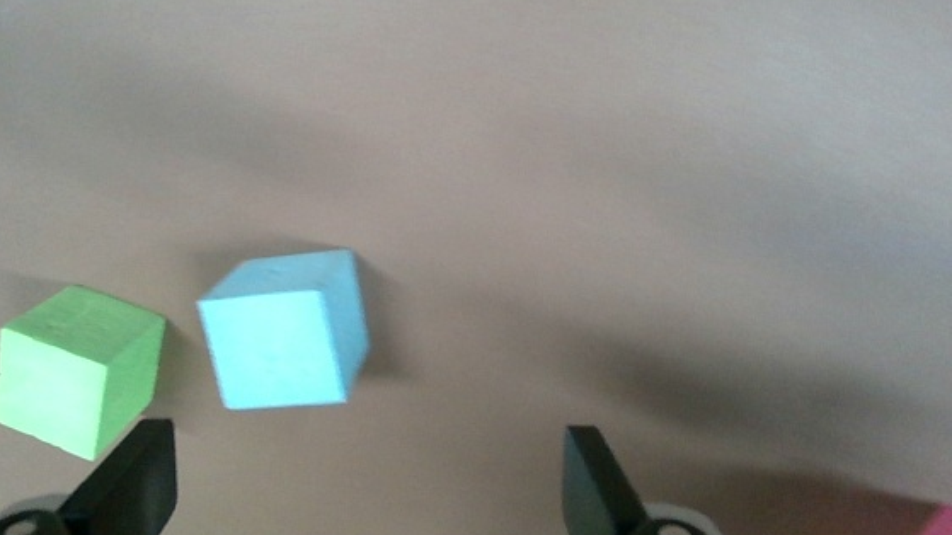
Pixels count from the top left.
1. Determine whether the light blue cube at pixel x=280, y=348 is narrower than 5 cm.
no
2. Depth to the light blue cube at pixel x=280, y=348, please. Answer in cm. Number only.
31.3
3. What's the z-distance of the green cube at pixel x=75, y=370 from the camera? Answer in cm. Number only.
33.3
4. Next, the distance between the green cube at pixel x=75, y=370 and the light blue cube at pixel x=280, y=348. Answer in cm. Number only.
11.1
